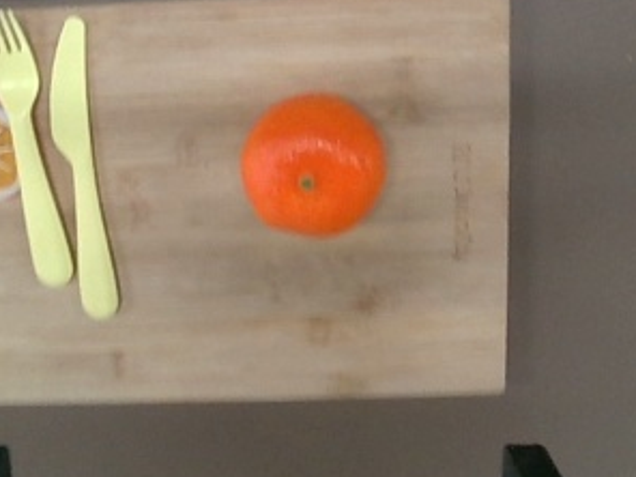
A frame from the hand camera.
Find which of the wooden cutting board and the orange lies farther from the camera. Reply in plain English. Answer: The wooden cutting board is further away.
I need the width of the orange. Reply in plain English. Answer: Roughly 7.3 centimetres.
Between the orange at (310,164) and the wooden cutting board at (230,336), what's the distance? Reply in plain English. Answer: Approximately 14.0 centimetres.
